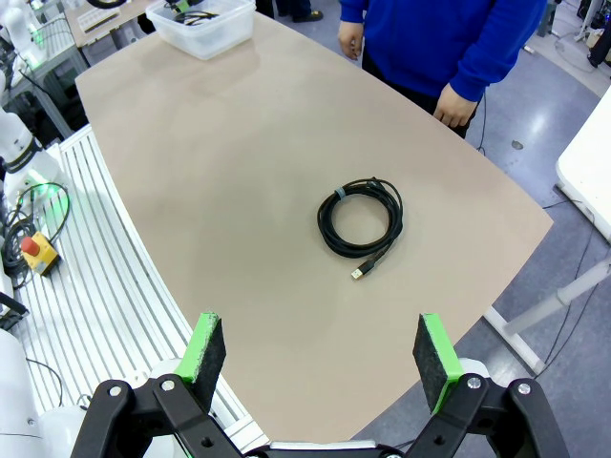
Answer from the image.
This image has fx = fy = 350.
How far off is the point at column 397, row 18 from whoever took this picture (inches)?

Roughly 27.5 in.

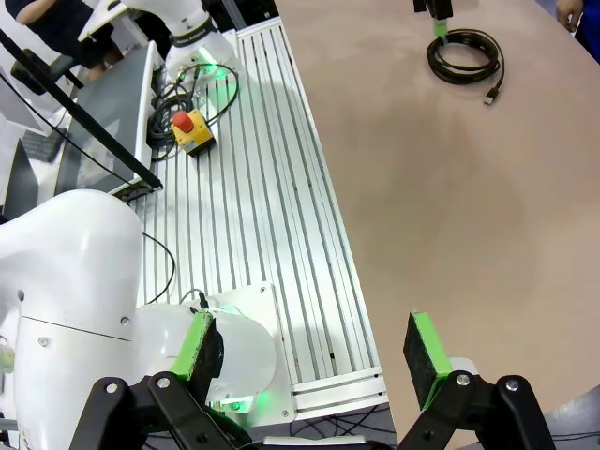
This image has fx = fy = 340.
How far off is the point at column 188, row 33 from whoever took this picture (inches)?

Roughly 29.5 in.

